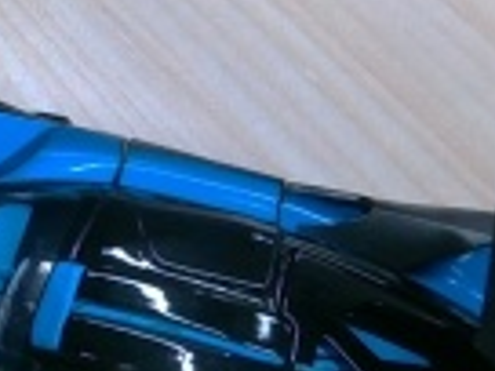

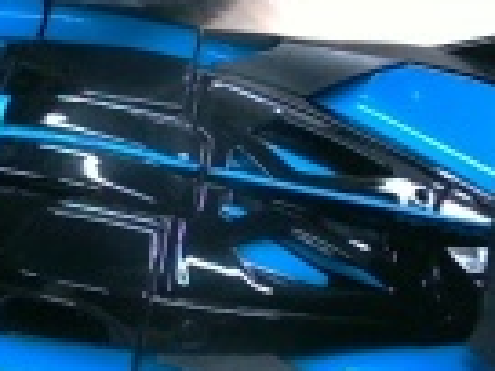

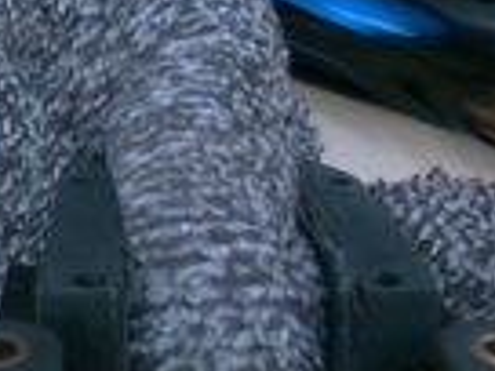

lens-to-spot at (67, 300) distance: 6.2 centimeters
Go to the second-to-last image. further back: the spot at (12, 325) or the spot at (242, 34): the spot at (242, 34)
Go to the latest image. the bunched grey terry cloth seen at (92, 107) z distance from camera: 8.3 centimeters
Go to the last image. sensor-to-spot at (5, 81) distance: 7.9 centimeters
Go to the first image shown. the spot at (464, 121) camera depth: 15.7 centimeters
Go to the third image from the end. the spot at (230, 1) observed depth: 16.4 centimeters
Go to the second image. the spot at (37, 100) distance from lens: 9.4 centimeters
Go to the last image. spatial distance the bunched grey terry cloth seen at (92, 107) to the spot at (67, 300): 2.8 centimeters
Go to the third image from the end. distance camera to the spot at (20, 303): 10.2 centimeters
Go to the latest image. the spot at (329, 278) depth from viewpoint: 7.2 centimeters
